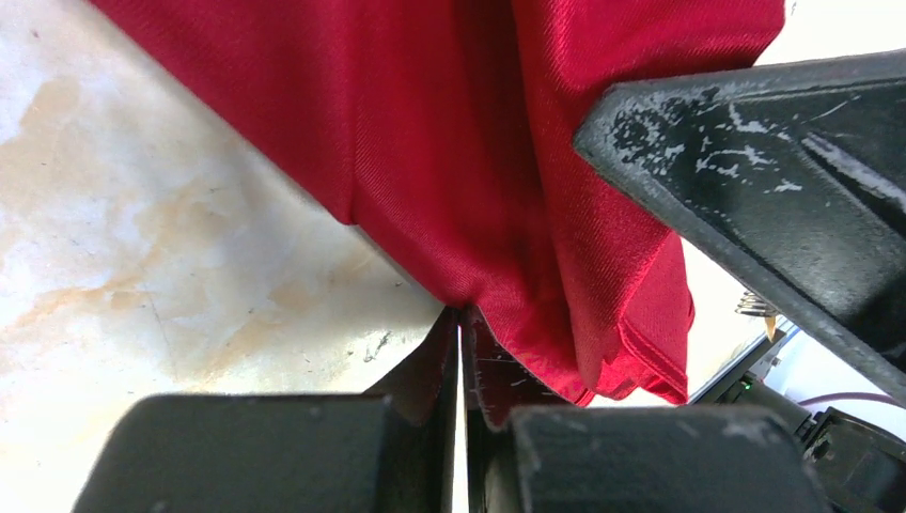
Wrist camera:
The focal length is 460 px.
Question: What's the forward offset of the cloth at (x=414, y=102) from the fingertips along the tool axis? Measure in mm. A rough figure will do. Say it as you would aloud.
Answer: Thirteen millimetres.

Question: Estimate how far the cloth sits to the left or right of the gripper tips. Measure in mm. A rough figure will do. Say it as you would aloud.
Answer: Eleven millimetres left.

